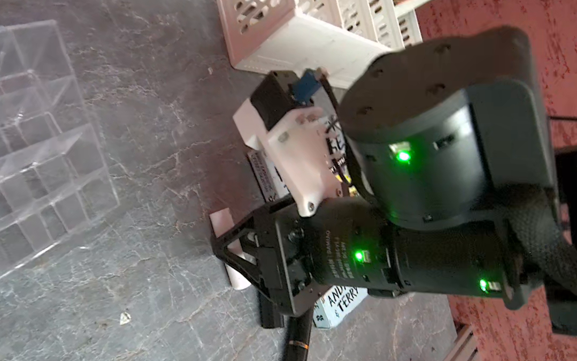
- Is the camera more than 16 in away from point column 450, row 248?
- no
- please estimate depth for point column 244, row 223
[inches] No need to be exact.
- It's 10 in away.
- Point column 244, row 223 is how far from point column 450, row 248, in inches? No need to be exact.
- It comes to 5 in.
